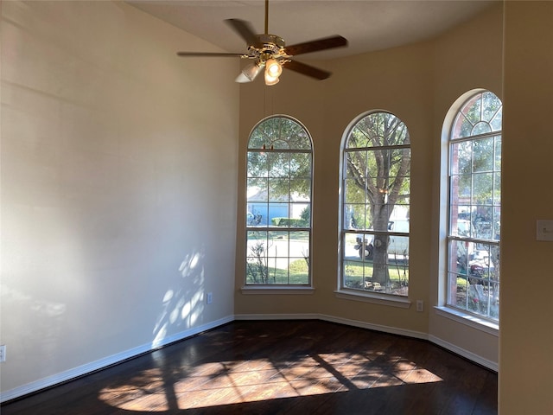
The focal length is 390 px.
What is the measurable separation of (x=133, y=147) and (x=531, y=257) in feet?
10.4

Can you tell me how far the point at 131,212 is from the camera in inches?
140

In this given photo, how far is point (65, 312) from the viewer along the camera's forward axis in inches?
120

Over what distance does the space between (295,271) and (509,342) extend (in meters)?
2.93

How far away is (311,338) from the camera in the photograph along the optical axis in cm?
416

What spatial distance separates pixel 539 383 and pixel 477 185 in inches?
81.2

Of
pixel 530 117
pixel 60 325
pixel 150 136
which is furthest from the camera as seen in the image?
pixel 150 136

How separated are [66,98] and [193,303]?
235 centimetres

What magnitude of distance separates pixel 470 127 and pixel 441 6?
116cm

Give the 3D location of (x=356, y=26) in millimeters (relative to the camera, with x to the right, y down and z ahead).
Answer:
(787, -1783, 3842)

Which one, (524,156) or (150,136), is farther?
(150,136)

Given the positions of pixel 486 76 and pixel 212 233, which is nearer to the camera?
pixel 486 76

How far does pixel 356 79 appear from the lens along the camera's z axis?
15.1ft

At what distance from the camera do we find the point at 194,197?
4238mm

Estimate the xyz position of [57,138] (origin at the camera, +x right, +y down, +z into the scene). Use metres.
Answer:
(-1.67, -0.52, 2.97)

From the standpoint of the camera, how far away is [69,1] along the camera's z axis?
3033 mm

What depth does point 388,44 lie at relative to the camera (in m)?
4.29

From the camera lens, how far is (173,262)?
4.00 m

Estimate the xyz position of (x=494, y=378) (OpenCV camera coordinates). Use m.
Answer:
(1.81, 1.41, 3.23)

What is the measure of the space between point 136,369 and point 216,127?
2627mm

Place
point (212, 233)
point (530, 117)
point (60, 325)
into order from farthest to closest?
point (212, 233) → point (60, 325) → point (530, 117)

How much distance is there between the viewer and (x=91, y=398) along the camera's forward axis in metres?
2.79

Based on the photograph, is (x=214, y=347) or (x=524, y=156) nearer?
(x=524, y=156)
